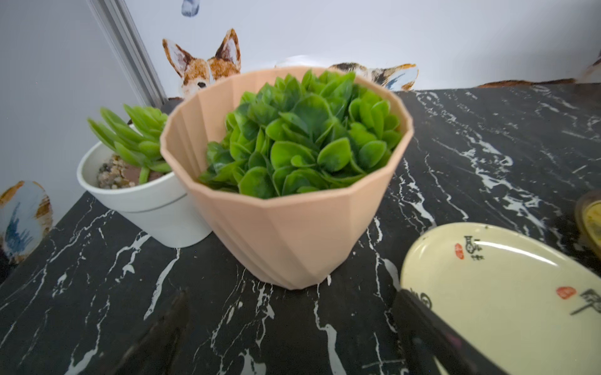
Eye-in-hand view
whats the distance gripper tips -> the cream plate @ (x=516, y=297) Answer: ~7 in.
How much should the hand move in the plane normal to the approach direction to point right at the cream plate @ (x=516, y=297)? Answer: Right 6 in; down 2 in.
